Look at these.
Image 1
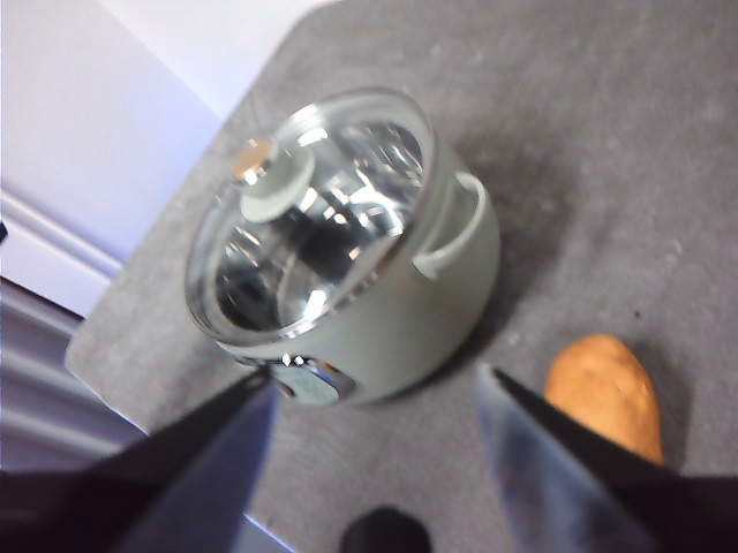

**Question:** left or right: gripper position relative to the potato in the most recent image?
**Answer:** Left.

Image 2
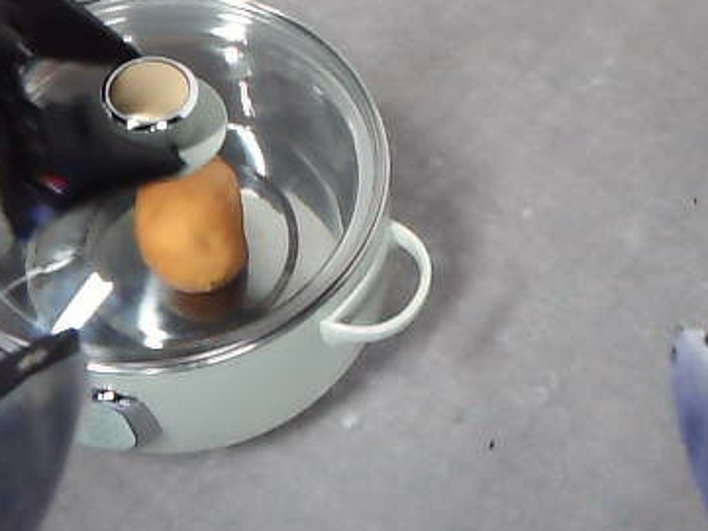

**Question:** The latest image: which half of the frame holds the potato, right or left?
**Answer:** Left.

